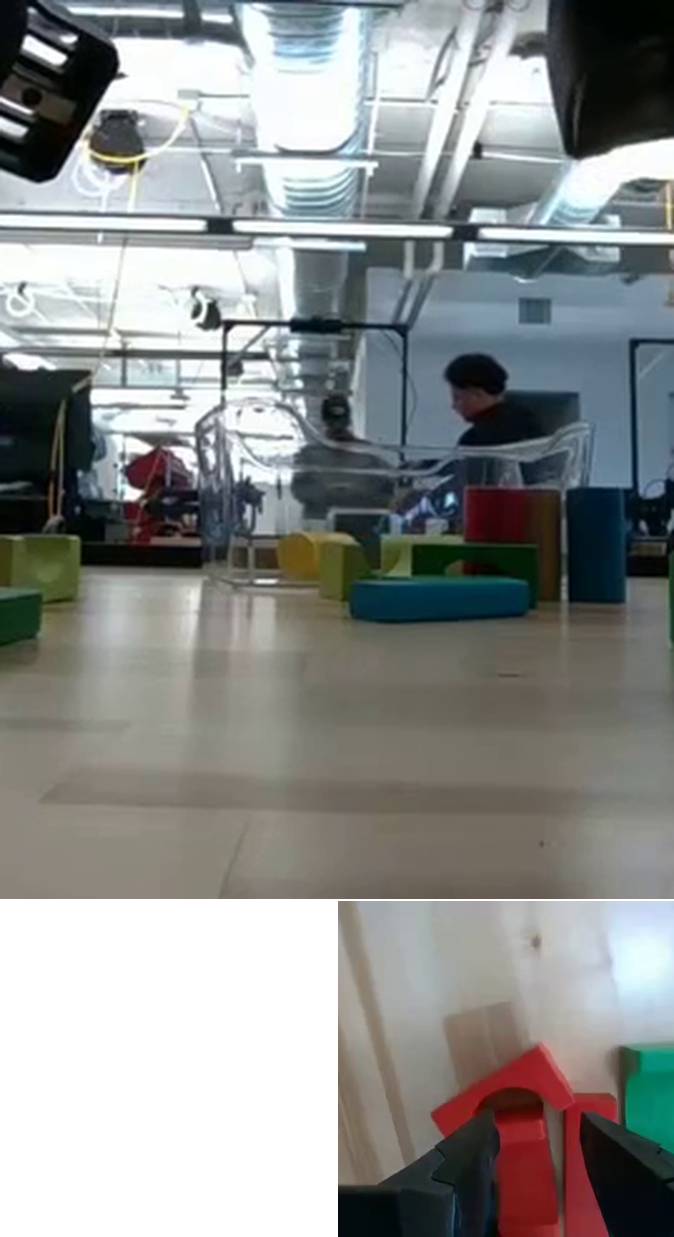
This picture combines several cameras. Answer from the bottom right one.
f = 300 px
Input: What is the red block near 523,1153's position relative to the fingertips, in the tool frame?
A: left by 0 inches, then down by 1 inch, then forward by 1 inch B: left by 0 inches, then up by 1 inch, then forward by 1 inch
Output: A
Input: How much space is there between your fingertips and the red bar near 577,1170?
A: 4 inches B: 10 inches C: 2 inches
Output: C
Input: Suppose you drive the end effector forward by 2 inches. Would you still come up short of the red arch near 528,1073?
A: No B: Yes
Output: A
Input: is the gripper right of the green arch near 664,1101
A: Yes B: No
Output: B
